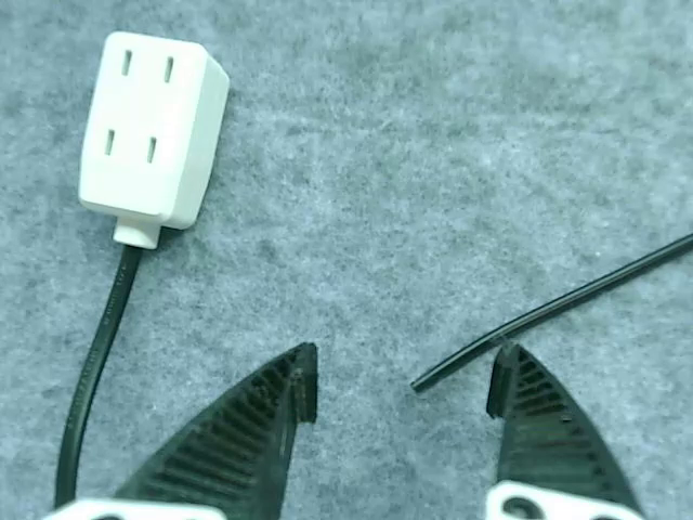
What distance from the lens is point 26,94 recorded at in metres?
0.148

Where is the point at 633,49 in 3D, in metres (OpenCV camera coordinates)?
(0.074, -0.057, 0.132)

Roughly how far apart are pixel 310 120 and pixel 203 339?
69 millimetres

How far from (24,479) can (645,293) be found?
0.588ft

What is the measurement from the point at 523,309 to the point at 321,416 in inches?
2.43

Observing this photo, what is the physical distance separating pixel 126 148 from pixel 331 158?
0.055 meters

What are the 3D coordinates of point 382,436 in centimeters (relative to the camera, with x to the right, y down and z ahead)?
(0.6, 4.7, 13.1)

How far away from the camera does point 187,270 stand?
140 millimetres

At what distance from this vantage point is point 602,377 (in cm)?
12.7

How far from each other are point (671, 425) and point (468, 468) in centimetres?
5.3

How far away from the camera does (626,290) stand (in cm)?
12.8

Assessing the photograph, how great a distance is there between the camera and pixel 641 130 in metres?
0.130

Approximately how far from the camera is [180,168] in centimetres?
13.1

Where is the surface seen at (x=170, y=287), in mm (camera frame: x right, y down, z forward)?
(-54, 8, 140)

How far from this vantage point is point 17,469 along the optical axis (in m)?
0.140

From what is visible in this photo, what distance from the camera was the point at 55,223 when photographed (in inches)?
5.69

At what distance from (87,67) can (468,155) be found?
116 mm

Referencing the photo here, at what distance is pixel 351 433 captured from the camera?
5.20 inches
